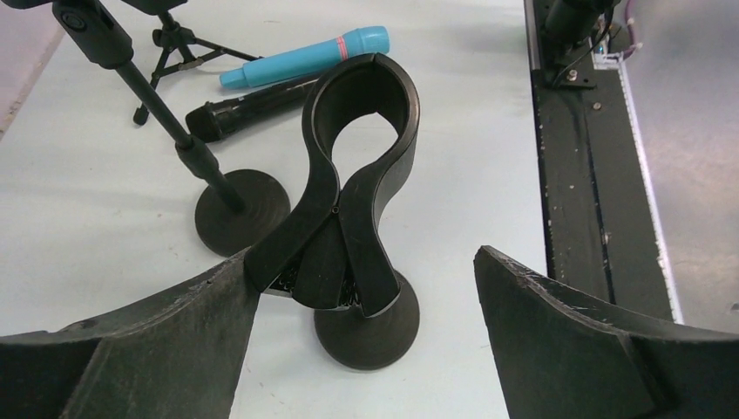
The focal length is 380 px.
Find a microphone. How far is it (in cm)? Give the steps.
Location: (314, 58)
Opposite edges: (221, 81), (387, 37)
Span in pixels = √((387 - 221)² + (81 - 37)²) = 172 px
Physical span ≈ 23.3 cm
Depth = focal length · physical span / span in pixels = 380 · 23.3 / 172 = 51.5 cm
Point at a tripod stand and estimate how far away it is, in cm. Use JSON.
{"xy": [172, 38], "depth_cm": 47.9}
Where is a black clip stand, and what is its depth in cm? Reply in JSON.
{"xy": [242, 209], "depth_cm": 42.8}
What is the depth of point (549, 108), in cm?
49.7
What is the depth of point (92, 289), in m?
0.41
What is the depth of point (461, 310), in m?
0.40
